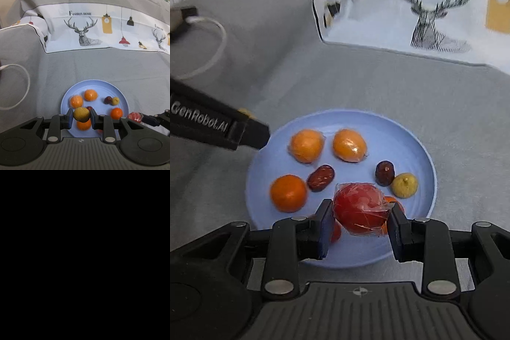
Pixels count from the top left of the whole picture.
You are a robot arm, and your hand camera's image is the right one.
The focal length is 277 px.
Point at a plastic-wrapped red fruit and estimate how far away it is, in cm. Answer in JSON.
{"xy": [360, 208], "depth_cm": 13.1}
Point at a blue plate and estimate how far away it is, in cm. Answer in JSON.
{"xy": [412, 149], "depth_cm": 31.1}
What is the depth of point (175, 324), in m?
0.037
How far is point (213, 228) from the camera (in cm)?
26.2
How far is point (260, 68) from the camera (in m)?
0.384
